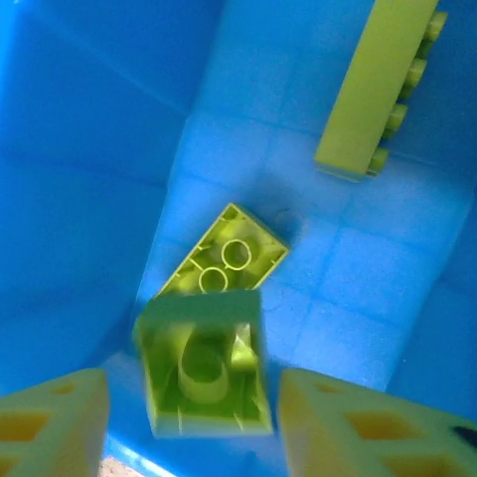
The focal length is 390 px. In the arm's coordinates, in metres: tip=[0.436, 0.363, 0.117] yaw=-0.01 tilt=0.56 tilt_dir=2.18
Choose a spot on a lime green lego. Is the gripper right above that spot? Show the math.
Lime green lego: at (388, 65)
Where the gripper would land: (202, 376)
Error right in the image ≈ 0.050 m
Error up in the image ≈ 0.095 m
Image right, in the arm's axes = (cos(yaw), sin(yaw)) = (cos(-0.01), sin(-0.01)) = (1.000, -0.010)
Image up, in the arm's axes = (-sin(yaw), cos(yaw)) = (0.010, 1.000)
Move = error right · image right + error up · image up = 0.050 · (1.000, -0.010) + 0.095 · (0.010, 1.000) = (0.051, 0.095) m
Goal = tip + move = (0.436, 0.363) + (0.051, 0.095) = (0.487, 0.458) m
Distance to move = √(0.051² + 0.095²) = 0.108 m
Lined up (within 0.02 m)? 0.108 ≥ 0.02, so no
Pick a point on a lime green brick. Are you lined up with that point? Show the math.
Lime green brick: at (238, 252)
Where the gripper would land: (202, 376)
Error right in the image ≈ -0.006 m (measured parallel to the ground, though from here the point appears right of the landing spot)
Error up in the image ≈ 0.029 m
Image right, in the arm's axes = (cos(yaw), sin(yaw)) = (cos(-0.01), sin(-0.01)) = (1.000, -0.010)
Image up, in the arm's axes = (-sin(yaw), cos(yaw)) = (0.010, 1.000)
Move = error right · image right + error up · image up = -0.006 · (1.000, -0.010) + 0.029 · (0.010, 1.000) = (-0.006, 0.029) m
Goal = tip + move = (0.436, 0.363) + (-0.006, 0.029) = (0.430, 0.392) m
Distance to move = √((-0.006)² + 0.029²) = 0.030 m
Lined up (within 0.02 m)? 0.030 ≥ 0.02, so no
